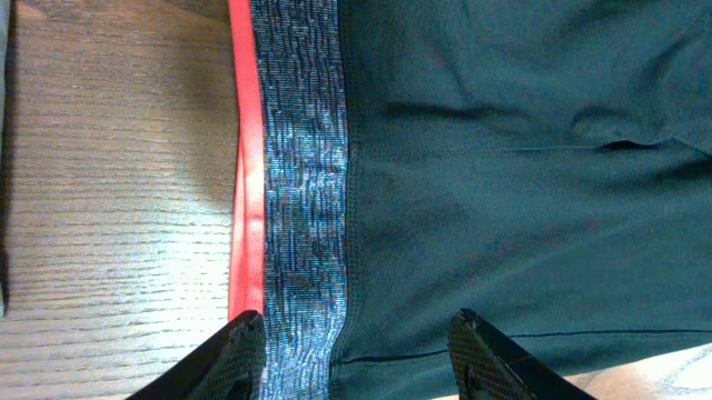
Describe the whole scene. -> A dark teal garment with a textured, speckled band and a pinkish-red edge lies on a wood-grain surface. Two black gripper fingers reach in from the bottom of the view, and part of a pale grey object shows at the left edge.
What distance separates point x=551, y=302 from the camera? (in cm) -> 22.9 cm
i need the depth for the waistband located at x=300, y=167
(in cm) -> 16.8 cm
What is the true 3D distance from the waistband located at x=300, y=167 to point x=683, y=243? (in cm) -> 27.3 cm
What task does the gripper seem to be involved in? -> It seems to be handling or folding a piece of clothing laid out on a flat surface.
How much distance separates the camera from point x=683, y=243? (in cm) -> 25.2 cm
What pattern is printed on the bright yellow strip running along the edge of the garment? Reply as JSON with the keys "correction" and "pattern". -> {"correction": "The bright strip is pinkish red, not yellow.", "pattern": "none, it looks plain"}
